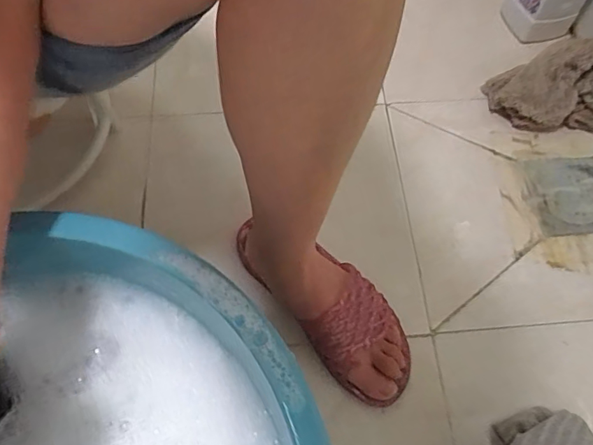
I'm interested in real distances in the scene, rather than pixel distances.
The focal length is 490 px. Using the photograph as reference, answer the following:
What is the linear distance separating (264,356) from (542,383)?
1.019 feet

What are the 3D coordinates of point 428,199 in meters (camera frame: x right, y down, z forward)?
(0.154, -0.026, 0.560)

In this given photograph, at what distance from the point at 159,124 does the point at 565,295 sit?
49.7 cm

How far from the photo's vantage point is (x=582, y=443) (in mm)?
379

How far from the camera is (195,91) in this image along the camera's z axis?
599mm

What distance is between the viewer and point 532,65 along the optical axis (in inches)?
22.20

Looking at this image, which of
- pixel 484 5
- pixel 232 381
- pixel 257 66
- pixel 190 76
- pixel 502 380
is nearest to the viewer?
pixel 257 66

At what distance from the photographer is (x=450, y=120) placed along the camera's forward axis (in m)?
0.598

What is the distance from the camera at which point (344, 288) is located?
45.6 cm

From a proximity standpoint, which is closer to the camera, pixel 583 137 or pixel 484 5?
pixel 583 137

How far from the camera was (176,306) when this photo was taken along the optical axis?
358 mm

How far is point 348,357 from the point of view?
17.70 inches

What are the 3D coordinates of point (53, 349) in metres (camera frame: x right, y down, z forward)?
(-0.184, 0.096, 0.373)

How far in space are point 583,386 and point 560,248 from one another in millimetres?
143

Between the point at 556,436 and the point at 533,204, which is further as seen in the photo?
the point at 533,204

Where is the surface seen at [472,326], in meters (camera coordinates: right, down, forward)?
(0.179, 0.106, 0.488)

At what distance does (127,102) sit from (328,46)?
0.468 meters

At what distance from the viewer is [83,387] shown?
36.2cm

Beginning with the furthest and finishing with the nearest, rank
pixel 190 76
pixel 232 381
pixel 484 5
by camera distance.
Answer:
1. pixel 484 5
2. pixel 190 76
3. pixel 232 381

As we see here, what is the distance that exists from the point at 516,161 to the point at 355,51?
415 mm

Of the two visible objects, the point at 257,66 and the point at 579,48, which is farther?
the point at 579,48

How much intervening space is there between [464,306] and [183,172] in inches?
13.57

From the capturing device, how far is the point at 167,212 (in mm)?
557
